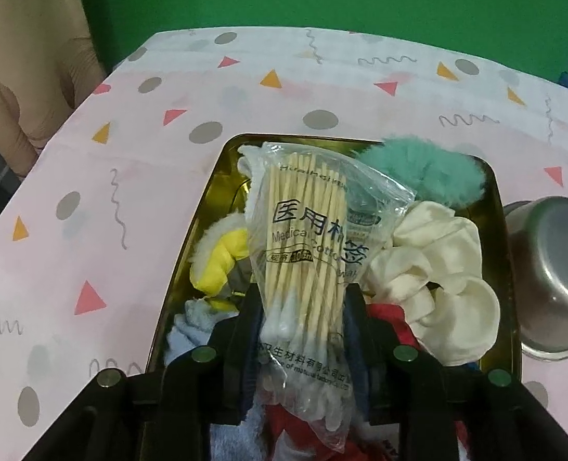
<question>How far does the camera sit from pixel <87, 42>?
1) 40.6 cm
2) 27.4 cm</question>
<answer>1</answer>
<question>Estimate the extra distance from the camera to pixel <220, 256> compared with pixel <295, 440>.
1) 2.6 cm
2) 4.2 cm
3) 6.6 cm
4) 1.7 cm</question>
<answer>3</answer>
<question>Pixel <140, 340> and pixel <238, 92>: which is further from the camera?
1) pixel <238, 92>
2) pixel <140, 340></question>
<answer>1</answer>
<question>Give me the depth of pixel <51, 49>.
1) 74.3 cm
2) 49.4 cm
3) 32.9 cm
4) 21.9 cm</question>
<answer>3</answer>
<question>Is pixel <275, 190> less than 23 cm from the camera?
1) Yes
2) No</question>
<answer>1</answer>
